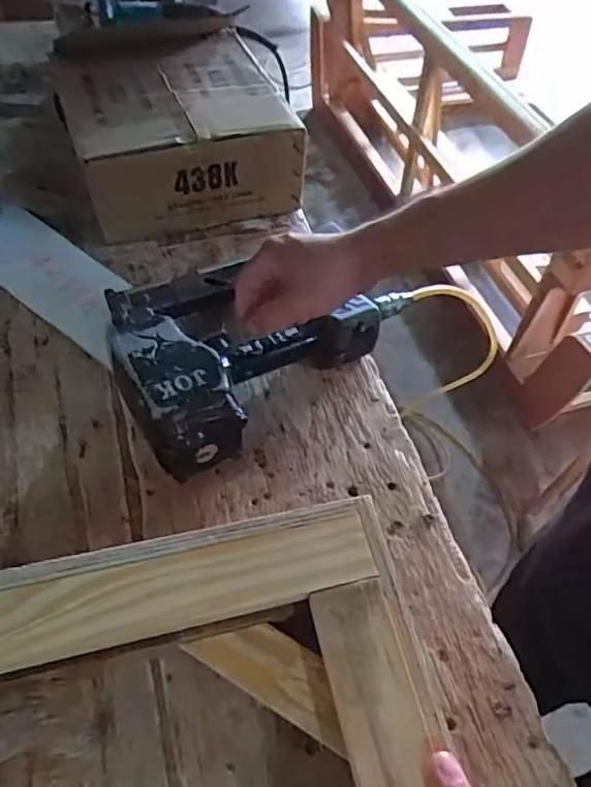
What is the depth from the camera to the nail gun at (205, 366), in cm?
53.0
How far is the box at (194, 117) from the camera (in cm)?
68.2
